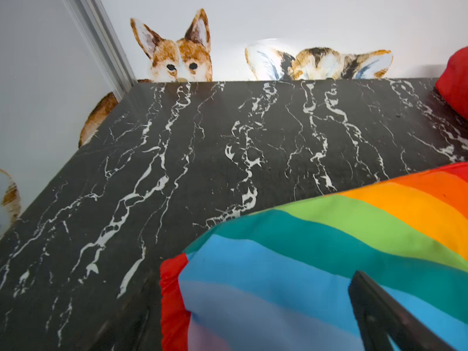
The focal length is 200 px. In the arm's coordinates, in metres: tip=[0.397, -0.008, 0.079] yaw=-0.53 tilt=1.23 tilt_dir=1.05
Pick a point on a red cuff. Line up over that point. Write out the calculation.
Red cuff: pixel (169, 303)
Going straight down, the gripper lands at: (260, 314)
Gap right in the picture ≈ -0.057 m
Gap up in the picture ≈ 0.001 m
Picture right, in the arm's axes = (cos(yaw), sin(yaw)) = (cos(-0.53), sin(-0.53)) = (0.863, -0.506)
Picture up, in the arm's axes = (-sin(yaw), cos(yaw)) = (0.506, 0.863)
Move = gap right × picture right + gap up × picture up = -0.057 × (0.863, -0.506) + 0.001 × (0.506, 0.863) = (-0.049, 0.030) m
Target = tip + move = (0.397, -0.008) + (-0.049, 0.030) = (0.348, 0.022) m
Length of the move = √((-0.049)² + 0.030²) = 0.057 m
Lined up before the move (within 0.02 m)? 0.057 ≥ 0.02, so no
